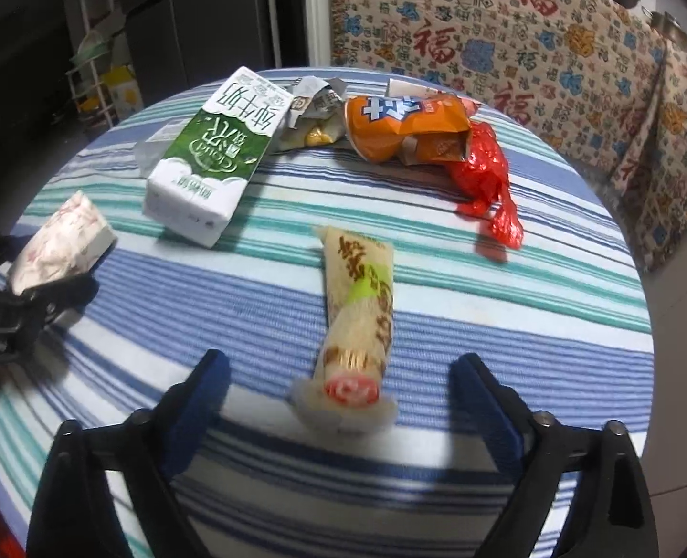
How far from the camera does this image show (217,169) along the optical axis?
127 millimetres

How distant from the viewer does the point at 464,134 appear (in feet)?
0.469

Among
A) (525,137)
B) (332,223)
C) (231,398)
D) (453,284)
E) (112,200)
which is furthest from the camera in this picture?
(525,137)

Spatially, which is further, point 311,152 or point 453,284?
point 311,152

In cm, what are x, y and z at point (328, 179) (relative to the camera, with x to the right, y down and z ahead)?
(-1.0, -6.6, 18.8)

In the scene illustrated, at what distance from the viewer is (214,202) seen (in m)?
0.123

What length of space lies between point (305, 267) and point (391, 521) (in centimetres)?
12.0

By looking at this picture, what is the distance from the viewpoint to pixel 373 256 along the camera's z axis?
0.113 meters

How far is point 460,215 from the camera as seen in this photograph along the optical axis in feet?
0.554

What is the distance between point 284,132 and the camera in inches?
7.85

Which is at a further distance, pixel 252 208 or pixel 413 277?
pixel 252 208

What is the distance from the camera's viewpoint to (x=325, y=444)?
9.7 cm

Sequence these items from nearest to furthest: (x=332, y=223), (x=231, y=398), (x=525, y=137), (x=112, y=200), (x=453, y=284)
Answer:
(x=231, y=398) < (x=453, y=284) < (x=332, y=223) < (x=112, y=200) < (x=525, y=137)

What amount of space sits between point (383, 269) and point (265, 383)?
6.5 cm

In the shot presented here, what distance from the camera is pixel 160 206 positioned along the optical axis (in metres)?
0.118

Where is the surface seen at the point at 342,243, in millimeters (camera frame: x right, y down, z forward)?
(0, -15, 120)

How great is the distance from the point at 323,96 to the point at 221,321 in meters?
0.163

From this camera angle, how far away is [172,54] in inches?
29.84

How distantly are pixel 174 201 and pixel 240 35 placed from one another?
3.087ft

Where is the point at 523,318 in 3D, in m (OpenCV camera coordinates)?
(0.090, 0.020, 0.127)

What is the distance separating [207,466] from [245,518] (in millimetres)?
25

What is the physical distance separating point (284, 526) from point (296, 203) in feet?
0.548

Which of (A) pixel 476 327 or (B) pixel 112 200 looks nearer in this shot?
(A) pixel 476 327
